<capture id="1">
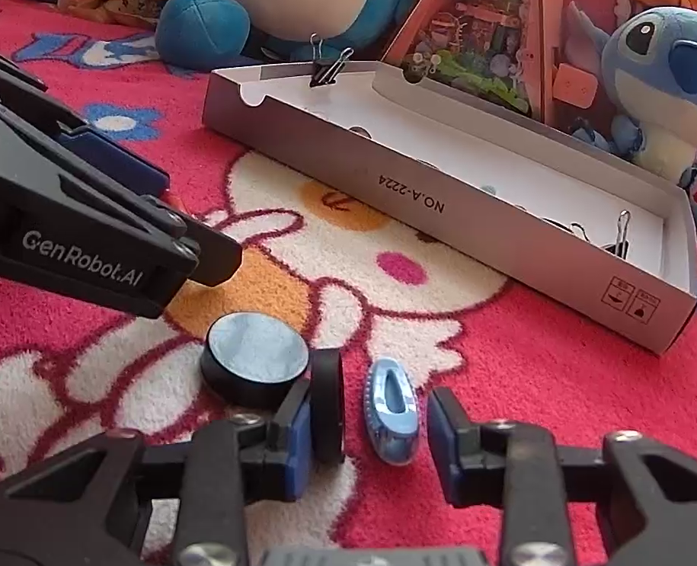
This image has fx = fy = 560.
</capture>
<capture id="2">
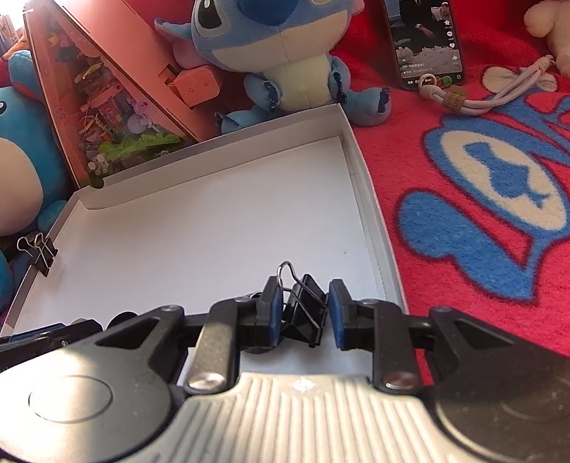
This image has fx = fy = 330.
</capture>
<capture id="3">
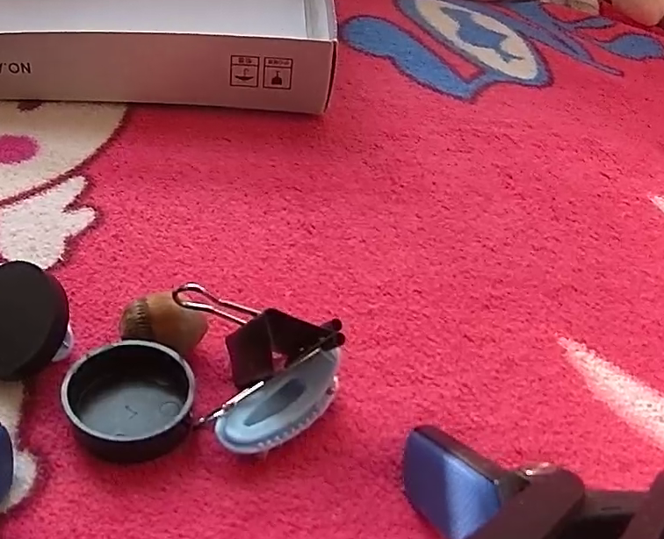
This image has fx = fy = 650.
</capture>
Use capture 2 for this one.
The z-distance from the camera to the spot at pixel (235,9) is 21.5 centimeters.
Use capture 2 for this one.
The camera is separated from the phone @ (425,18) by 27.9 centimeters.
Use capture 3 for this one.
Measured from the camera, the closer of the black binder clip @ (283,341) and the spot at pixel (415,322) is the black binder clip @ (283,341).
